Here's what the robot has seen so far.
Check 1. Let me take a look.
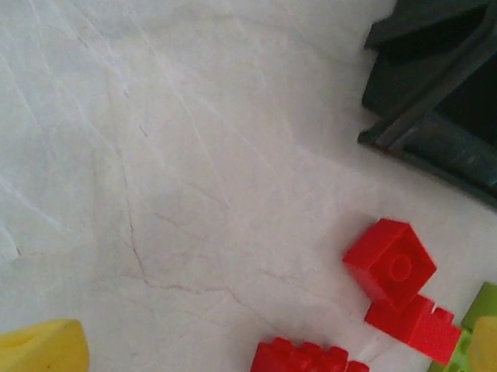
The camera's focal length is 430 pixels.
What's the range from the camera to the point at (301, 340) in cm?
20.4 centimetres
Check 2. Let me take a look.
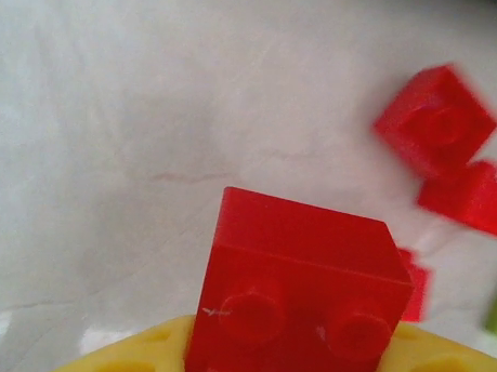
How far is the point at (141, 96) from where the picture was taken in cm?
14.9 centimetres
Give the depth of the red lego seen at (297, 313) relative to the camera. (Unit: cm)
6.8 centimetres
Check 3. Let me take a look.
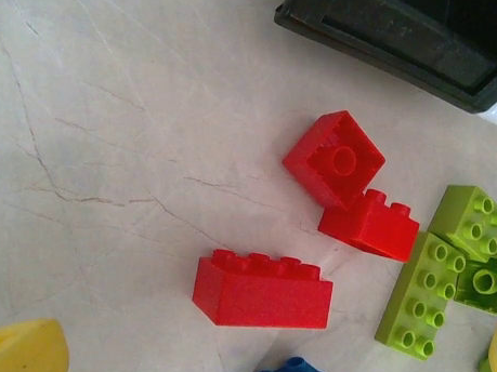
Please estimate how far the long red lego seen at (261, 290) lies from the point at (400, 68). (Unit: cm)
11.3 centimetres
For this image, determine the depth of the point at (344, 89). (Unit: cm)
20.8 centimetres
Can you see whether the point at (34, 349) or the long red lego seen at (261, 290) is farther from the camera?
the long red lego seen at (261, 290)
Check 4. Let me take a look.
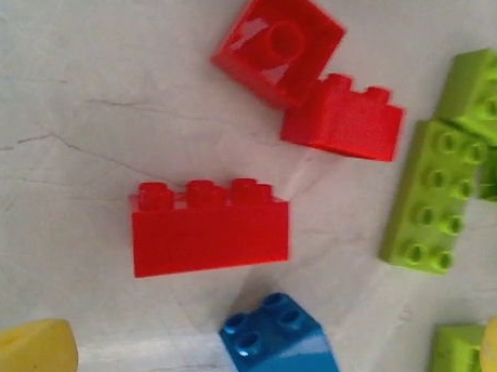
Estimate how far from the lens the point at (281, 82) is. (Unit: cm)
14.0 centimetres
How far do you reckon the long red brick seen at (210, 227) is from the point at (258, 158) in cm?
4.5 centimetres
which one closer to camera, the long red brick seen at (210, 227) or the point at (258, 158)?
the long red brick seen at (210, 227)
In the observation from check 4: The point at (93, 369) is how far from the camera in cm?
15.4 centimetres
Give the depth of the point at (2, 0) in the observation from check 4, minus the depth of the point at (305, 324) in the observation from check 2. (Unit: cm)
6.3 centimetres
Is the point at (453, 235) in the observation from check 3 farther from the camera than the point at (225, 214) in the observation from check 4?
yes
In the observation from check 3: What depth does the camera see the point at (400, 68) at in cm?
18.3 centimetres
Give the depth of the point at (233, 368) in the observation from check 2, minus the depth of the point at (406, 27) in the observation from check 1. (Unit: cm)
-10.7 centimetres
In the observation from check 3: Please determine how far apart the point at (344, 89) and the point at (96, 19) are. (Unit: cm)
11.5 centimetres
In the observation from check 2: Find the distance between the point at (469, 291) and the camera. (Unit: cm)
18.5 centimetres
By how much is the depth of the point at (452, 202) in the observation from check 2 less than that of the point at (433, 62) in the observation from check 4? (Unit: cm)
2.6 centimetres
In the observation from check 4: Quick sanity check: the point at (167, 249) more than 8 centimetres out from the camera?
yes
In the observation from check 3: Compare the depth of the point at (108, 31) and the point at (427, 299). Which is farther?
the point at (427, 299)
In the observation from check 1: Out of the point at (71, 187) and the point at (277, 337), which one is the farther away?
the point at (277, 337)
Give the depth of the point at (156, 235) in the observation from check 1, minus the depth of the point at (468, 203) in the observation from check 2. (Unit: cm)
2.9 centimetres
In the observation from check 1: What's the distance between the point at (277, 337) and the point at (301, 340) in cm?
1.7 centimetres
